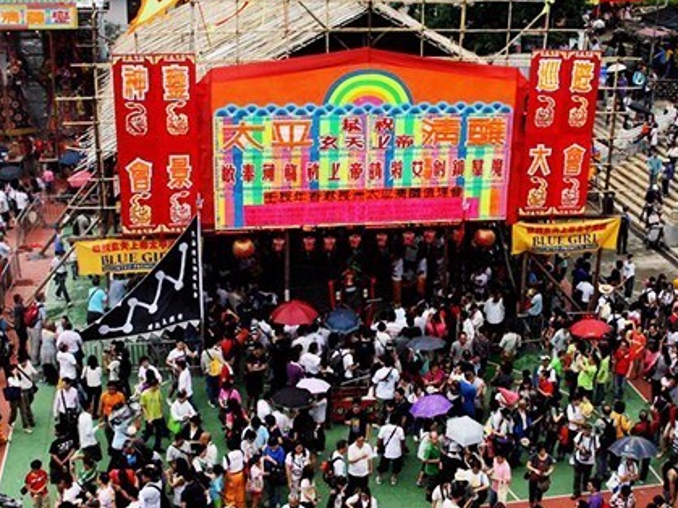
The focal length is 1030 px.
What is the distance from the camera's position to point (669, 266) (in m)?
27.2

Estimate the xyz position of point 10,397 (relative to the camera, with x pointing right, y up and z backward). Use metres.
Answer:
(-5.76, -2.51, -18.11)

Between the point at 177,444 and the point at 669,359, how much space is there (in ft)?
30.8

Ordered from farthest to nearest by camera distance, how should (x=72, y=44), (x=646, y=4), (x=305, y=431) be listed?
(x=646, y=4)
(x=72, y=44)
(x=305, y=431)

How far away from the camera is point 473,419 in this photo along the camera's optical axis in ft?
55.6

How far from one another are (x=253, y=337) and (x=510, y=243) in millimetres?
6379

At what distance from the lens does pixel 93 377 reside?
1812 centimetres

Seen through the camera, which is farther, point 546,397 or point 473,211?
point 473,211

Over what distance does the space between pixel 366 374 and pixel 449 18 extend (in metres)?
25.5

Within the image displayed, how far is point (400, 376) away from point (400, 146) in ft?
16.6

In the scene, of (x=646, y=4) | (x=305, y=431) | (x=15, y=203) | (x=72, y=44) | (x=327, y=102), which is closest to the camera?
(x=305, y=431)

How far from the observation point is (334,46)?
76.8 feet

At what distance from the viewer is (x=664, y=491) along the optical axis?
1681 cm

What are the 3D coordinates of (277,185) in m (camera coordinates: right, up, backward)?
(-1.26, 1.41, -21.12)

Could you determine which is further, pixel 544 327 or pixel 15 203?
pixel 15 203

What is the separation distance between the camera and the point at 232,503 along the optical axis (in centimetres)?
1571

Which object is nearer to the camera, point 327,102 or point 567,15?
point 327,102

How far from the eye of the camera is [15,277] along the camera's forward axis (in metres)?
25.1

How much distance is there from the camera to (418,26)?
22.8 meters

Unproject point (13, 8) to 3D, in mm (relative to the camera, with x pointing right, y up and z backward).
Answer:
(-9899, 7462, -31258)

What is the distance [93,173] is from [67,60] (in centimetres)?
1029

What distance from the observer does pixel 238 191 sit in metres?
21.0

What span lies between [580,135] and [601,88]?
1.40m
